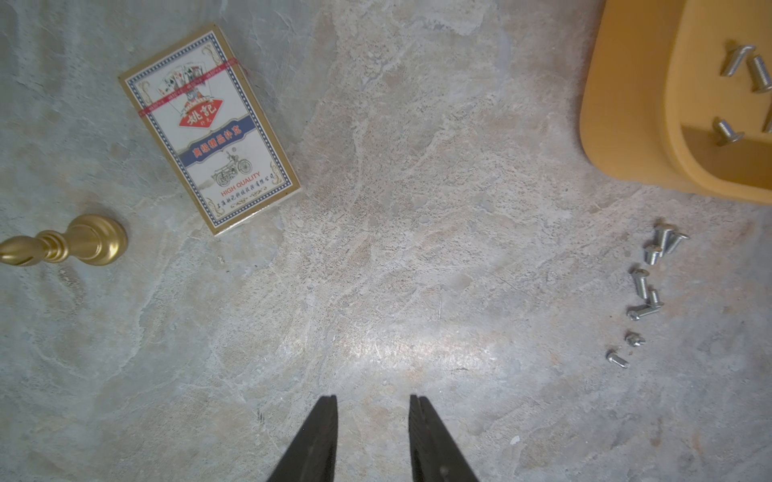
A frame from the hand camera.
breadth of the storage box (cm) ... 6
